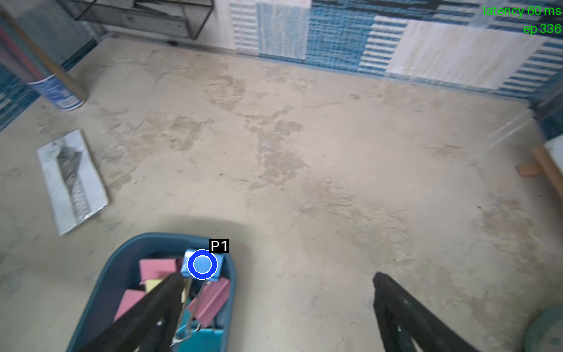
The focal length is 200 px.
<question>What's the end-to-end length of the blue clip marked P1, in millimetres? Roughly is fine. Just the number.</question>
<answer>51</answer>
